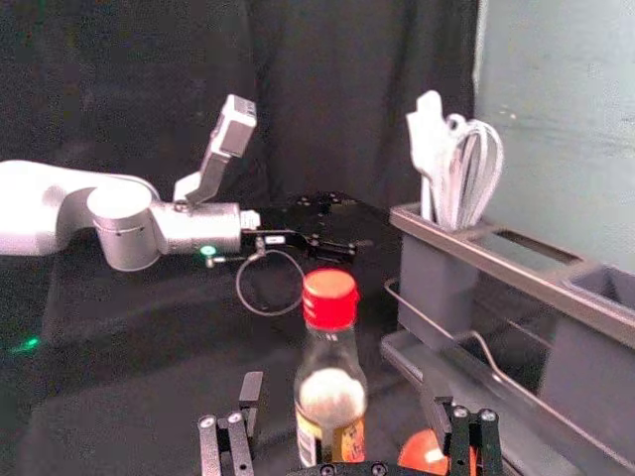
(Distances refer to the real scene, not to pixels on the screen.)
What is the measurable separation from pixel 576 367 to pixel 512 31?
0.80 meters

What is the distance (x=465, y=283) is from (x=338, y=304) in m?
0.17

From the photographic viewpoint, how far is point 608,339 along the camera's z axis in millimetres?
216

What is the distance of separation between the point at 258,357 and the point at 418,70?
738 mm

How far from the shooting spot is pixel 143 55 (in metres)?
0.69

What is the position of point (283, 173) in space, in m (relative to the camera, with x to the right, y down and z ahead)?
(-0.077, -0.151, 0.898)

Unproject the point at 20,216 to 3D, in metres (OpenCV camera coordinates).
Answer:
(-0.278, -0.021, 0.363)

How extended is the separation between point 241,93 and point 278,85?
0.272ft

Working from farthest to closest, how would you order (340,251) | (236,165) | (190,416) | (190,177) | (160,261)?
(236,165) > (160,261) > (340,251) > (190,177) > (190,416)

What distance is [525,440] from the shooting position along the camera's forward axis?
30.6cm

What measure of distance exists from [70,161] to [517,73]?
90.7 centimetres

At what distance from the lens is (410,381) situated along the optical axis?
38.0cm

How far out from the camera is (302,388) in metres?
0.23

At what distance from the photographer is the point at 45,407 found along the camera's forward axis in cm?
36.1

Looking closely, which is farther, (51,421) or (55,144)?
(55,144)

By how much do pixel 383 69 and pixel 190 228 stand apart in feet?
2.10

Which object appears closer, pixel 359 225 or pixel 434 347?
pixel 434 347

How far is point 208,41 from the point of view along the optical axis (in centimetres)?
71.7

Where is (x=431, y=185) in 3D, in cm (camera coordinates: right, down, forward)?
(9.6, -4.5, 32.9)

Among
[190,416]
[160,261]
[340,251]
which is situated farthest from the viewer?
[160,261]

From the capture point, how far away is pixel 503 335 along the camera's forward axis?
45.2 cm

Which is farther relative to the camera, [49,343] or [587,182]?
[587,182]

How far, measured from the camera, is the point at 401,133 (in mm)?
931
